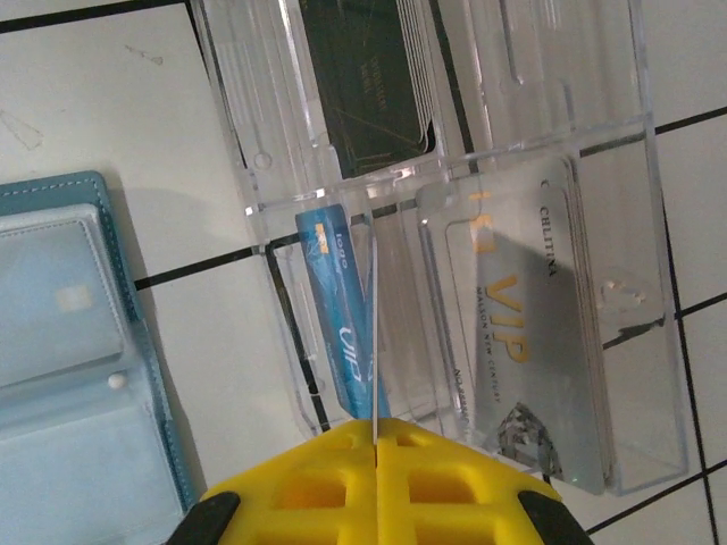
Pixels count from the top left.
Relative to the camera, the silver cards located at (523, 329) sits at a depth of 12.7 cm.
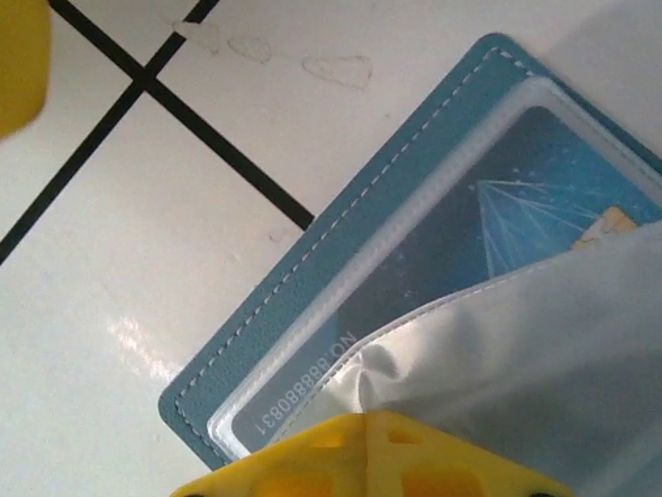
Relative to the camera, the dark blue credit card located at (510, 225) sits at a depth of 9.6 cm.
